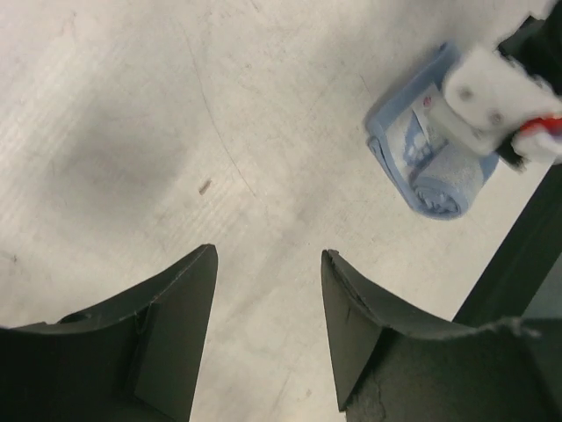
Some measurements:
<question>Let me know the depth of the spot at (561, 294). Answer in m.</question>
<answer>0.561 meters</answer>
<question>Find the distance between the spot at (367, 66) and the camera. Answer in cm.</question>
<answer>28.3 centimeters</answer>
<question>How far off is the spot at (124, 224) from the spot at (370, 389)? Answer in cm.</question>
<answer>19.7 centimeters</answer>
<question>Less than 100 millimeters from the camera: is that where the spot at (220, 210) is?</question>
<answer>No</answer>
